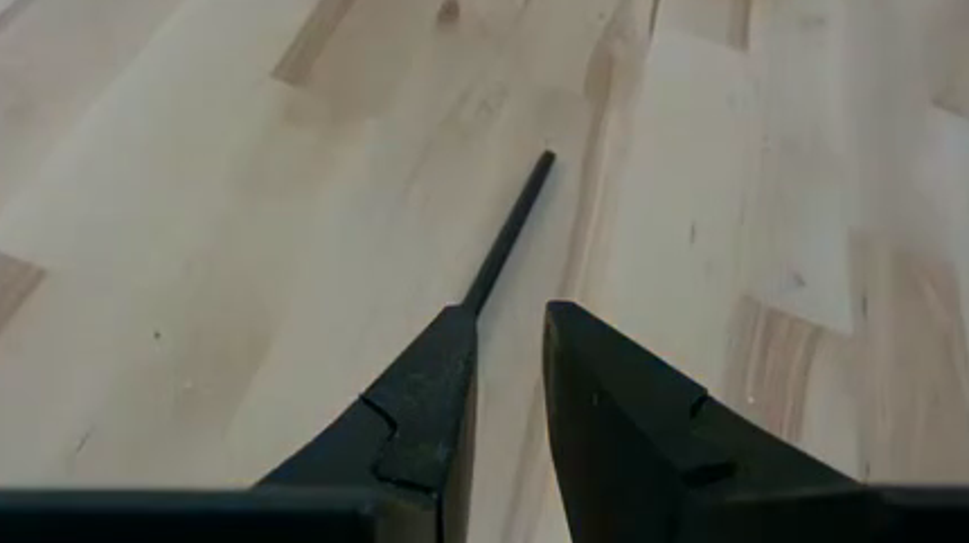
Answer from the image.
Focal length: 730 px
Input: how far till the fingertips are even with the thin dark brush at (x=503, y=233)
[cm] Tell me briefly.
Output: Still 12.1 cm.
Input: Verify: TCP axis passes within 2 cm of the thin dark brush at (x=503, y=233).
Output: no
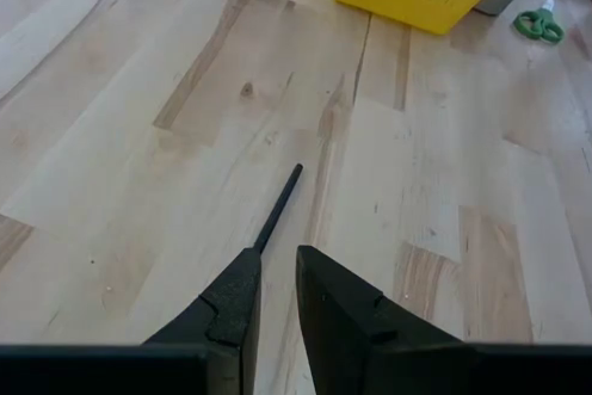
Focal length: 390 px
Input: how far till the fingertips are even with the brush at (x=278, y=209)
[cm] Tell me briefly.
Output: Still 12.1 cm.
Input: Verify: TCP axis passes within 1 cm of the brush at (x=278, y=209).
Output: no
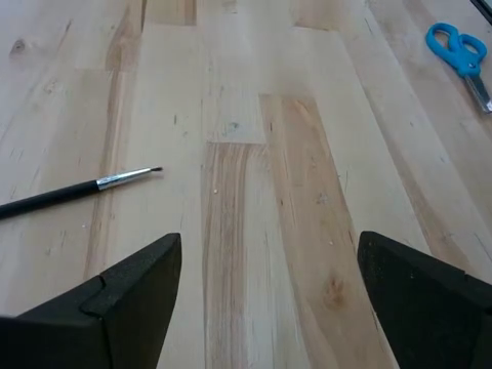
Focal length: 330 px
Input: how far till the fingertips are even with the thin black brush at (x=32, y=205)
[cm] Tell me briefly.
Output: Still 5.5 cm.
